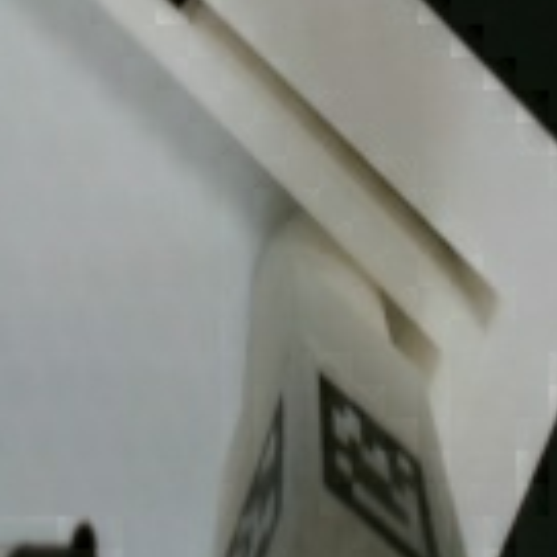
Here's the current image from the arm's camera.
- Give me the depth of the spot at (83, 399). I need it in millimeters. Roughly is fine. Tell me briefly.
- The spot at (83, 399) is at a depth of 165 mm.
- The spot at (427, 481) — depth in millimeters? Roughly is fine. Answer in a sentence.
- In camera coordinates, the spot at (427, 481) has a depth of 103 mm.
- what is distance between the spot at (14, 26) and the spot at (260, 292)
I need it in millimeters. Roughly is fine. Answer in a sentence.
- The actual distance between the spot at (14, 26) and the spot at (260, 292) is close to 63 mm.
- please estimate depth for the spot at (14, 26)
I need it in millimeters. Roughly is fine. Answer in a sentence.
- The camera's distance to the spot at (14, 26) comes out to 147 mm.
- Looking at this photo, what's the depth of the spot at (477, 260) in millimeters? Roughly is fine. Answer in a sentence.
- In this image, the depth of the spot at (477, 260) is roughly 129 mm.
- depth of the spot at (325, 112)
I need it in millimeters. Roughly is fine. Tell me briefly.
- The spot at (325, 112) sits 124 mm from the camera.
